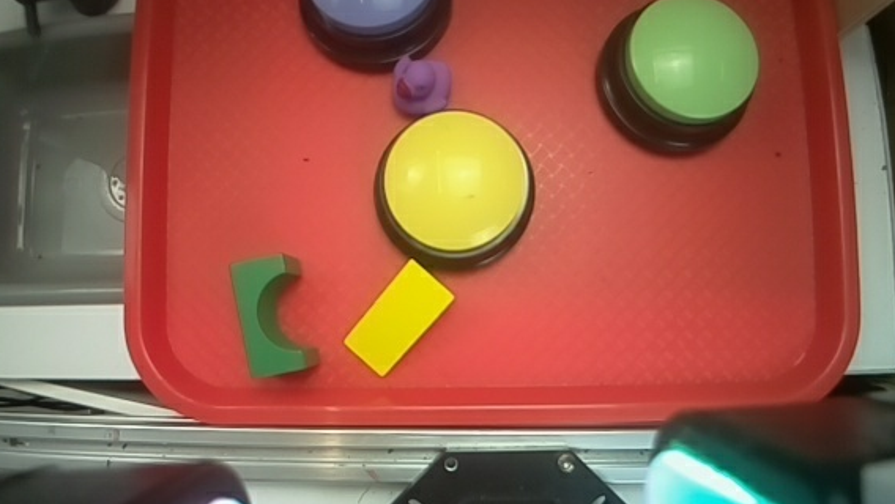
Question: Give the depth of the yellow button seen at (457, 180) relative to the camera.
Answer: 25.9cm

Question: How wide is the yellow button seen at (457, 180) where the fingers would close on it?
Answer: 7.4cm

